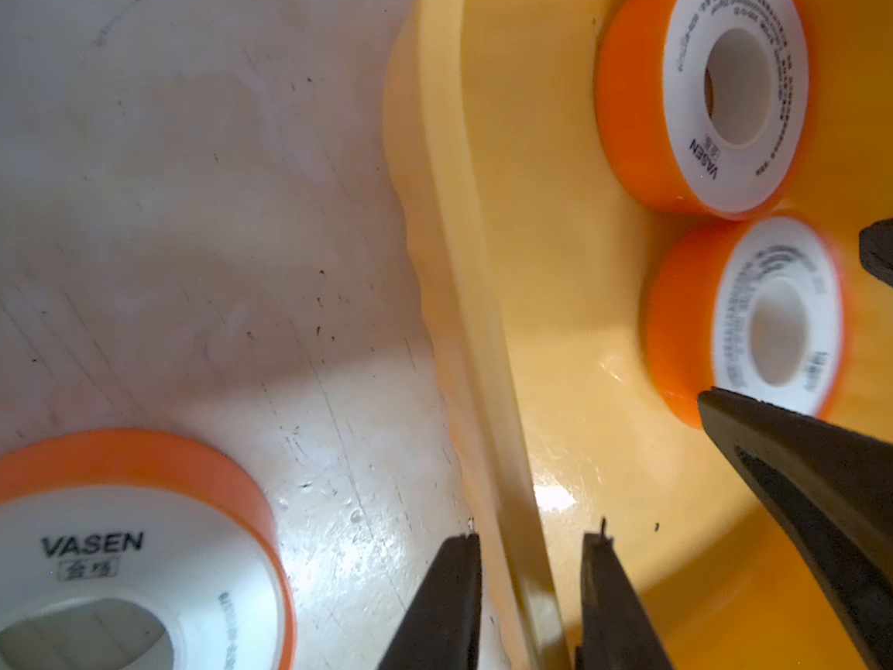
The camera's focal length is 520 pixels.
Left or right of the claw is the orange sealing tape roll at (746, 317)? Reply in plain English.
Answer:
Right for the orange sealing tape roll at (746, 317).
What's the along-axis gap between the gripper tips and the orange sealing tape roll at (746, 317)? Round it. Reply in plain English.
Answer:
Close to 7 cm.
